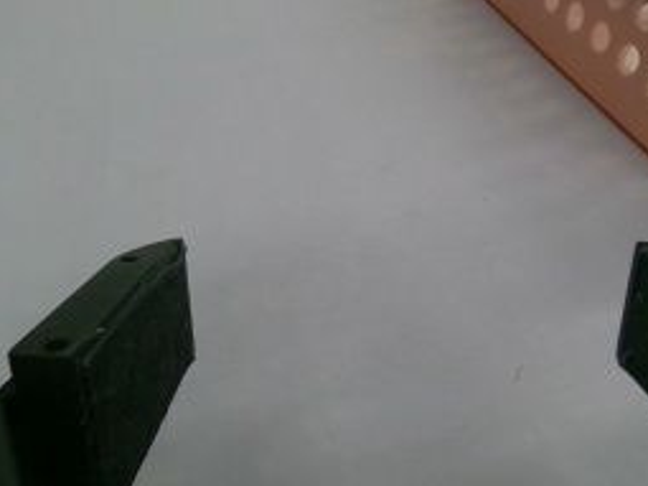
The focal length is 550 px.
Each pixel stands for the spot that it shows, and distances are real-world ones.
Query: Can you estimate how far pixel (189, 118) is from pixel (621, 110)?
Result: Approx. 15.9 cm
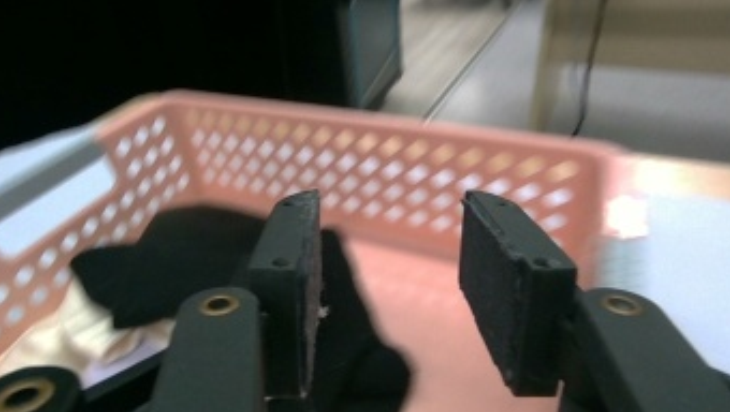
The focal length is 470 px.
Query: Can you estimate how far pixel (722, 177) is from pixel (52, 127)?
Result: Approx. 138.9 cm
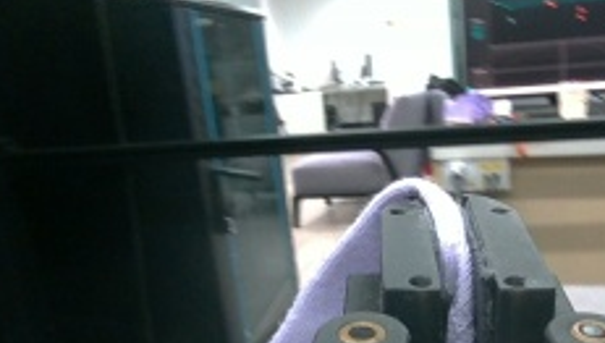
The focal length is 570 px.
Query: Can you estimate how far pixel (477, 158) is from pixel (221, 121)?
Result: Approx. 72.7 cm
